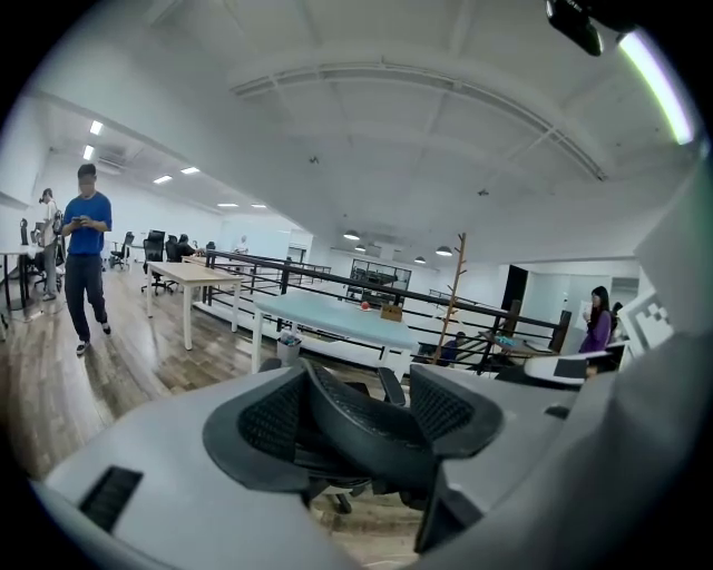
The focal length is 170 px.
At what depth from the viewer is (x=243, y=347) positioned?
171.8 cm

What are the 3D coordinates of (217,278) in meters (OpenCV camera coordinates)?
(-1.568, -0.050, 1.608)

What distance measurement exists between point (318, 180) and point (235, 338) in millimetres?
4510

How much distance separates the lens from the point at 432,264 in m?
8.25

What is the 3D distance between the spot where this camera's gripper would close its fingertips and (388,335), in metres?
1.05

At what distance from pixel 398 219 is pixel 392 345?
5779 mm

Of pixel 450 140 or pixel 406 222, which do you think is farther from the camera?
pixel 406 222

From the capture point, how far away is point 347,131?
2.46 metres

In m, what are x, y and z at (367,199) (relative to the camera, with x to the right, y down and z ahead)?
(0.384, -2.673, 5.030)

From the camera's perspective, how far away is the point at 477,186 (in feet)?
9.90

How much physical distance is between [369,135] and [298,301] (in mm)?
3148

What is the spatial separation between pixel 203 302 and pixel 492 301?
7189 millimetres

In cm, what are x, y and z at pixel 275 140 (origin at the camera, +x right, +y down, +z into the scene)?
(-155.1, -279.7, 251.4)

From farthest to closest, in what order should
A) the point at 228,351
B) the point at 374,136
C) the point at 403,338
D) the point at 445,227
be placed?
1. the point at 445,227
2. the point at 374,136
3. the point at 228,351
4. the point at 403,338

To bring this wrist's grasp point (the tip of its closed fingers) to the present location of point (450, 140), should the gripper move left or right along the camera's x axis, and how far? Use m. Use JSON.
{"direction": "right", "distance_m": 1.616}

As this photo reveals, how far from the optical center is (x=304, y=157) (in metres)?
3.36

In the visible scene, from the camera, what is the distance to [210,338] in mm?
1619

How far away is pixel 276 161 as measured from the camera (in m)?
2.83

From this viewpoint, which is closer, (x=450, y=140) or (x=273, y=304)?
(x=273, y=304)

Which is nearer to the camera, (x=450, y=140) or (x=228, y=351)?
(x=228, y=351)

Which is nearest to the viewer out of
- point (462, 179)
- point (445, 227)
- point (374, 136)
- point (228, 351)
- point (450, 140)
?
point (228, 351)

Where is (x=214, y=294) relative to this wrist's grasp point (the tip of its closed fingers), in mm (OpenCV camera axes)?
(-2378, 137, 2237)

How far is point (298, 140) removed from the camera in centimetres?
278.3

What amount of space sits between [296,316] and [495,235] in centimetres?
558.2

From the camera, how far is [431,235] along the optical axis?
638.6 cm

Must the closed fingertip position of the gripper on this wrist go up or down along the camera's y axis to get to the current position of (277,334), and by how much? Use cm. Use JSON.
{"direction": "down", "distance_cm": 65.3}

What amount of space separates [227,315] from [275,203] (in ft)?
8.58
